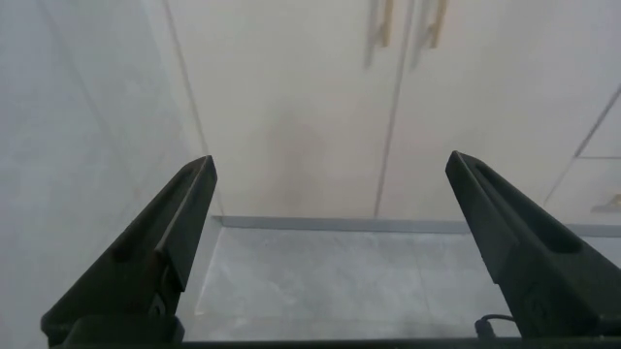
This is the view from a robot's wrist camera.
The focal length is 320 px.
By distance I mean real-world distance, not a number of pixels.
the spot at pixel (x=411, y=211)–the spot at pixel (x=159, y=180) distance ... 58 centimetres
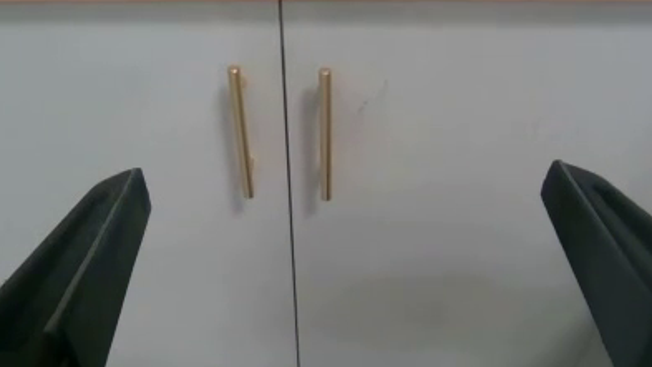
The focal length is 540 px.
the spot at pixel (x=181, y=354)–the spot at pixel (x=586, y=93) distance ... 59 centimetres
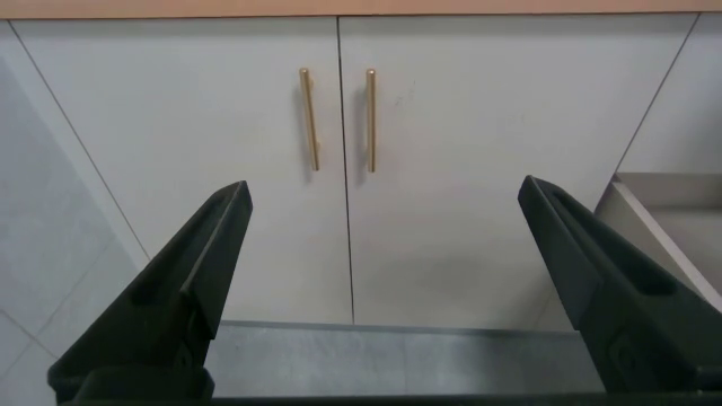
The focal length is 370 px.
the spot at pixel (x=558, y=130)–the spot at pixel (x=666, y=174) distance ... 20 centimetres
